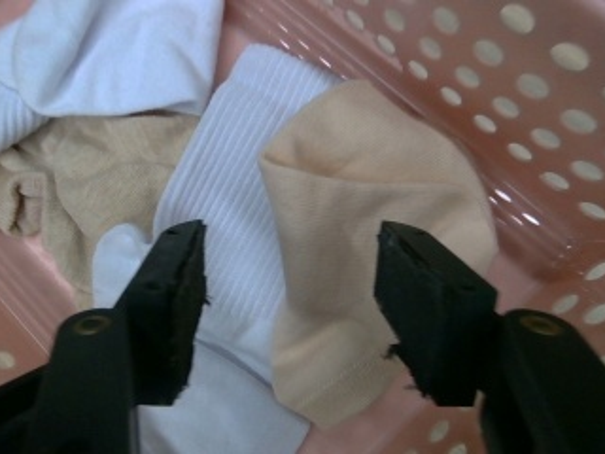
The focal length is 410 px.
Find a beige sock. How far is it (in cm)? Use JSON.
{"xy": [362, 167], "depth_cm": 12.5}
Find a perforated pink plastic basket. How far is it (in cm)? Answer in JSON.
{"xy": [526, 72], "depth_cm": 11.0}
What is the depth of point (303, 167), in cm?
11.9
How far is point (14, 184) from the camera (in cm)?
17.4
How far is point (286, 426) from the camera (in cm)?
16.2
